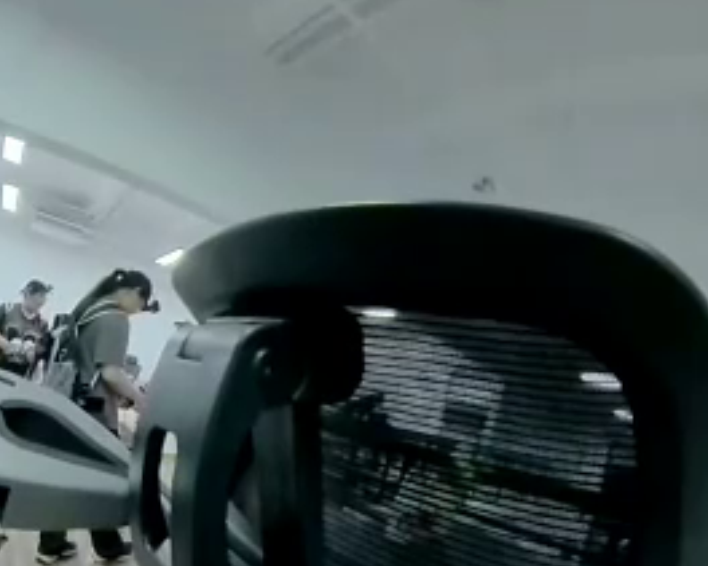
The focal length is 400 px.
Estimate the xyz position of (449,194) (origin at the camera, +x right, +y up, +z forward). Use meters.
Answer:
(0.744, 0.724, 3.329)

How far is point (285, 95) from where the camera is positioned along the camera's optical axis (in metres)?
2.884

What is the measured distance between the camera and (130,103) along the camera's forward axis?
7.581 feet

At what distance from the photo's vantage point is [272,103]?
9.317ft

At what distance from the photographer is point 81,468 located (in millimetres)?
153

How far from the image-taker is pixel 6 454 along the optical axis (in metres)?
0.135

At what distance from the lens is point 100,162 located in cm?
225.8

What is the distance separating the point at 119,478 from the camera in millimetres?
161

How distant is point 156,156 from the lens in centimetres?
245.3

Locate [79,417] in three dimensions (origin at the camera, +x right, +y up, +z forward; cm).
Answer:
(-16.3, -6.7, 20.5)

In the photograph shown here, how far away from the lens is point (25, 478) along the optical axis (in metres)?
0.130

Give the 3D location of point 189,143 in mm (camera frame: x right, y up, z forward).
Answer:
(-1005, 903, 2560)

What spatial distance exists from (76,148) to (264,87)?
122.7cm
